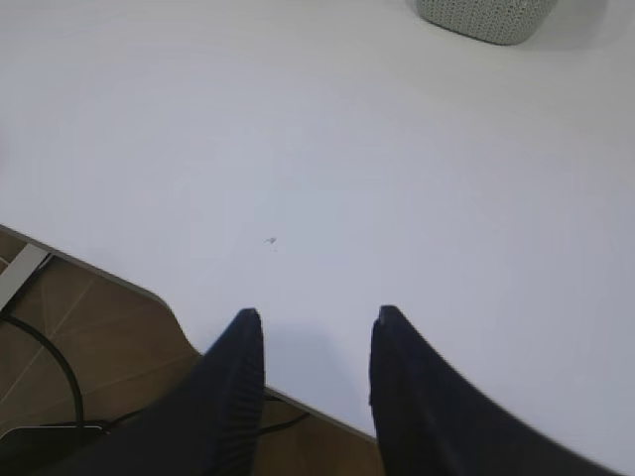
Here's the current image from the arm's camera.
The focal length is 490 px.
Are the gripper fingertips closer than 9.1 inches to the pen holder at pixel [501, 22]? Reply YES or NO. NO
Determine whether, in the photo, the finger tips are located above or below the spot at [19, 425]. above
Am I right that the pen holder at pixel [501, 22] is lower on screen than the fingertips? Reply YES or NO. NO
